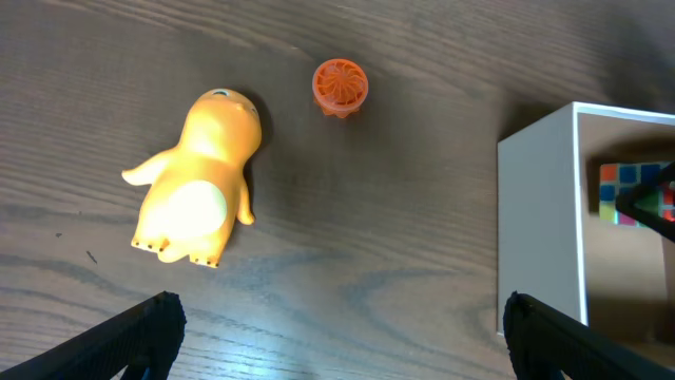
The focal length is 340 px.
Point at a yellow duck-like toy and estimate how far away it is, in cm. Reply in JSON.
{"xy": [200, 179], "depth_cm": 24.5}
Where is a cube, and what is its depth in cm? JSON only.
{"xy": [624, 186], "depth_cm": 30.9}
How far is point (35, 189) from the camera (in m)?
0.288
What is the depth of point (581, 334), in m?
0.066
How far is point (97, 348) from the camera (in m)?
0.066
